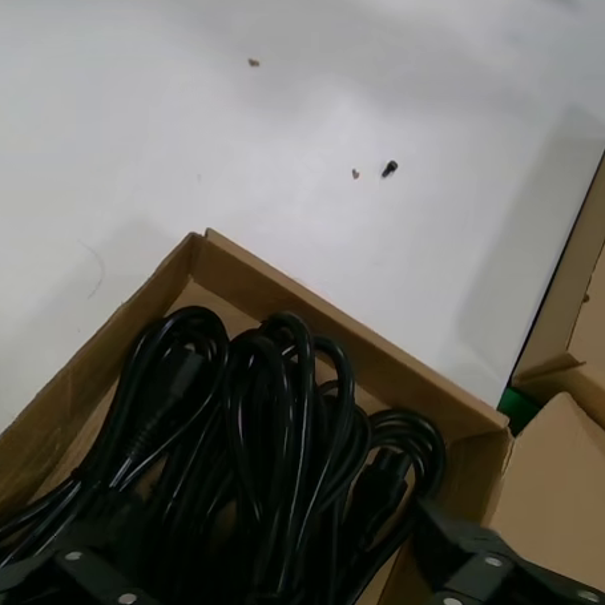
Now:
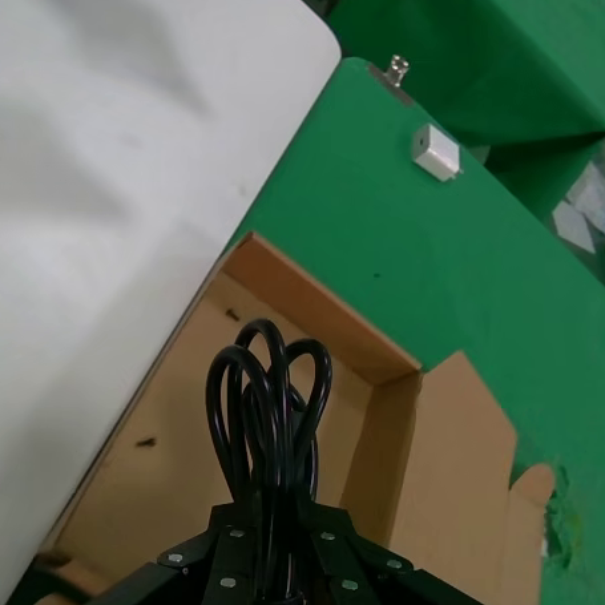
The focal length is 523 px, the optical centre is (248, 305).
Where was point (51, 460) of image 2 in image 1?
[506, 305]
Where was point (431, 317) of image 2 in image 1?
out of view
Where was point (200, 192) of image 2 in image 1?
[581, 78]
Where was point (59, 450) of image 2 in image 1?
[510, 297]
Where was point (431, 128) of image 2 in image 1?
out of view
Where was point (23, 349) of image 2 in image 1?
[467, 214]
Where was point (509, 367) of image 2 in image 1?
out of view
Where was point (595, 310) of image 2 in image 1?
out of view
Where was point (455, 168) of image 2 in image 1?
out of view
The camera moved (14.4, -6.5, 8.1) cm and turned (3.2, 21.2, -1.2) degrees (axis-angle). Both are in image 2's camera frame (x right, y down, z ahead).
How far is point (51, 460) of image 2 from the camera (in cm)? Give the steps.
Match in image 1: (506, 305)
Lens distortion: small
With the camera's turn undone = (506, 305) rotated by (-3.2, -21.2, 1.2) degrees = (294, 336)
Disparity in x = 294 - 51 = 243 px
Pixels from centre = 294 - 248 = 46 px
Depth = (focal length · move right - pixels from centre · move ahead) / disparity = (523 · 14.4 - 46 · 8.1) / 243 = (7531.2 - 372.6) / 243 = 7158.6 / 243 = 29.5 cm
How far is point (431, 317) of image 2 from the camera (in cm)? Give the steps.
Match in image 1: out of view, so can't triangulate
Depth by eye ≈ 52.4 cm
